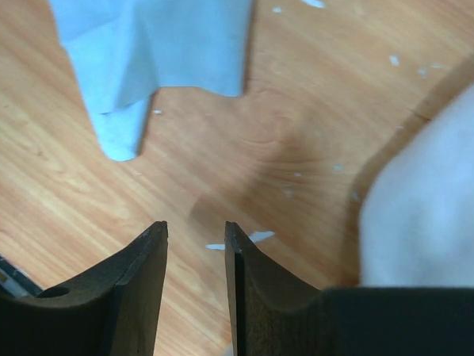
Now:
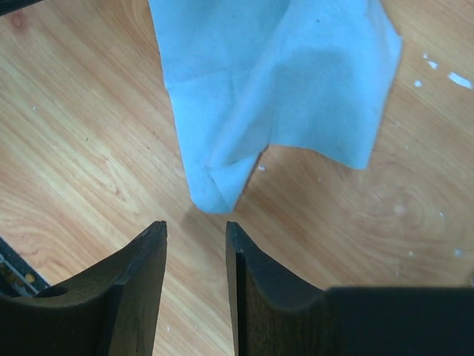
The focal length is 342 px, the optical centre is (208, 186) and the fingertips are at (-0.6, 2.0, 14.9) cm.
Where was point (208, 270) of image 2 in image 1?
[128, 216]
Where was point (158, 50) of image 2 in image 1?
[51, 10]
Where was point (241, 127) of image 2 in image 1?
[123, 69]
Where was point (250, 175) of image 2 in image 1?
[147, 119]
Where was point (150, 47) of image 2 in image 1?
[44, 9]
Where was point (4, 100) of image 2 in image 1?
out of view
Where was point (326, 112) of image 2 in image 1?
[196, 47]
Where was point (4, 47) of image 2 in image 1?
out of view
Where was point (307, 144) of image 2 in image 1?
[189, 82]
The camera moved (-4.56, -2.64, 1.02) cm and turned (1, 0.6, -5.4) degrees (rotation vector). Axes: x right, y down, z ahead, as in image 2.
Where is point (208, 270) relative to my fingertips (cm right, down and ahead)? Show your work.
Match in image 1: (128, 216)
Lens distortion: small
With the camera's turn undone = (128, 216) rotated by (-1, -0.6, 5.4) degrees = (121, 214)
Disparity in x = 121 - 208 = -87 px
Pixels from centre = 121 - 208 = -87 px
Depth = (focal length * move right - pixels from centre * move ahead) / disparity = (342 * (-4.56) - (-87) * 1.02) / (-87) = (-1559.52 - (-88.74)) / (-87) = -1470.78 / (-87) = 16.9 cm
Right of the camera = (x - centre x) * depth / focal length = (208 - 208) * 16.9 / 342 = 0.0 cm
Down from the camera = (y - centre y) * depth / focal length = (270 - 186) * 16.9 / 342 = 4.2 cm
Offset = (right, down, depth) - fingertips = (0.0, 4.2, 16.9) - (-0.6, 2.0, 14.9) = (0.6, 2.2, 2.0) cm
If I closed now, would that point be between the fingertips? no
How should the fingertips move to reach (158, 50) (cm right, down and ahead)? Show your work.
Match in image 1: (51, 10)
Lens distortion: small
With the camera's turn undone = (51, 10) rotated by (-1, -0.6, 5.4) degrees = (65, 3)
Disparity in x = 65 - 158 = -93 px
Pixels from centre = 65 - 208 = -143 px
Depth = (focal length * move right - pixels from centre * move ahead) / disparity = (342 * (-4.56) - (-143) * 1.02) / (-93) = (-1559.52 - (-145.86)) / (-93) = -1413.66 / (-93) = 15.2 cm
Right of the camera = (x - centre x) * depth / focal length = (158 - 208) * 15.2 / 342 = -2.2 cm
Down from the camera = (y - centre y) * depth / focal length = (50 - 186) * 15.2 / 342 = -6.0 cm
Offset = (right, down, depth) - fingertips = (-2.2, -6.0, 15.2) - (-0.6, 2.0, 14.9) = (-1.6, -8.0, 0.3) cm
If I closed now, would that point be between the fingertips? no
